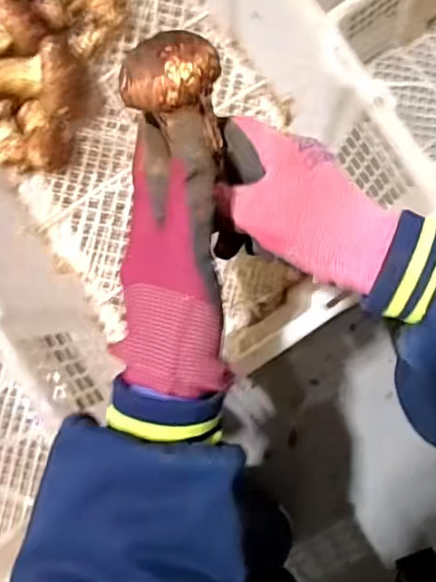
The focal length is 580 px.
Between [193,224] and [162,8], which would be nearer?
[193,224]

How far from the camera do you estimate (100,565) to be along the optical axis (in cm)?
28.1

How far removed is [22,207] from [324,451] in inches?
19.38

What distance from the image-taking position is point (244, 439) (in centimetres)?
79.1

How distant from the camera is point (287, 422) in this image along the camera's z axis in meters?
0.798

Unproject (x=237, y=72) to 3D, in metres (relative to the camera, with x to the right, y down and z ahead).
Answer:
(0.023, -0.235, 0.614)

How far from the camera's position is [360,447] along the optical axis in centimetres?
78.3

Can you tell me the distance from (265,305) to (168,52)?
0.335m

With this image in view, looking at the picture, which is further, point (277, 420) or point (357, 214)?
point (277, 420)

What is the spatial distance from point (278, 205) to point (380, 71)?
577 mm

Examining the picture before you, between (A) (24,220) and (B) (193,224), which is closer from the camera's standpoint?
(B) (193,224)

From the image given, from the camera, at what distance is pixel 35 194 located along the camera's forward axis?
2.074 feet

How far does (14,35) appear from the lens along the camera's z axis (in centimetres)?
55.6

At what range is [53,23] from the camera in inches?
23.57

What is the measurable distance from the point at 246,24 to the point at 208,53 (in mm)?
289

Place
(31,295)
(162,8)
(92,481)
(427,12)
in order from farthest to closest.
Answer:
(427,12)
(162,8)
(31,295)
(92,481)

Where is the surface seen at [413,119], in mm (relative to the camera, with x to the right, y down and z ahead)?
(276, -241, 781)

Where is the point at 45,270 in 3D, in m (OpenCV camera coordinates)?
(-0.167, -0.022, 0.588)

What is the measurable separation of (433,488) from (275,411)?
0.235 meters

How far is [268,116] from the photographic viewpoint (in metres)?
0.607

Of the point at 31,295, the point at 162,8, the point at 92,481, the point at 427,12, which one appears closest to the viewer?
the point at 92,481

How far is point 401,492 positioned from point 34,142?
0.627 meters

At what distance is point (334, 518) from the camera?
0.780 m
